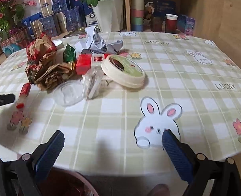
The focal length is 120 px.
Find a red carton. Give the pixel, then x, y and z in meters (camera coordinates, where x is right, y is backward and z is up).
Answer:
(83, 63), at (-0.078, -0.249, 0.075)

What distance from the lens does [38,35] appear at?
677 mm

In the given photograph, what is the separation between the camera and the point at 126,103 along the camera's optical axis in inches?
8.26

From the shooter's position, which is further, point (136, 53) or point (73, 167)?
point (136, 53)

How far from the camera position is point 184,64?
0.300m

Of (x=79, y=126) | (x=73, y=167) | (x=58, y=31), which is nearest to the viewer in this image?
(x=73, y=167)

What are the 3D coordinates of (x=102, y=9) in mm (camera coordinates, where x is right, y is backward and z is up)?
(-83, -471, 424)

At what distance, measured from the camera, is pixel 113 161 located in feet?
0.470

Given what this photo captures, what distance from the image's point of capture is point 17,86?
0.264 m

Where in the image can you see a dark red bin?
[78,194]

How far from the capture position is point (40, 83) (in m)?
0.211

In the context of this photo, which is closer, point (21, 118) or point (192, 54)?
point (21, 118)

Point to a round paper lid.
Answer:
(123, 70)

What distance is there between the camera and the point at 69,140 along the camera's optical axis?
0.163 metres

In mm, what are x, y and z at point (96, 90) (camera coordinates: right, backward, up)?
(-44, -217, 13)

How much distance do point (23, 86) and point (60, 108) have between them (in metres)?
0.159

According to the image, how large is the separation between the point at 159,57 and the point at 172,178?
0.301 meters

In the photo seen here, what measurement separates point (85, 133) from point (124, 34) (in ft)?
1.494

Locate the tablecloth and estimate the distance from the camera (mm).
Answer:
[193,99], 210 mm

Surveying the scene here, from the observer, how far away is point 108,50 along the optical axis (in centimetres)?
30.0

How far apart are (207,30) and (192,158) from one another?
2.357 ft
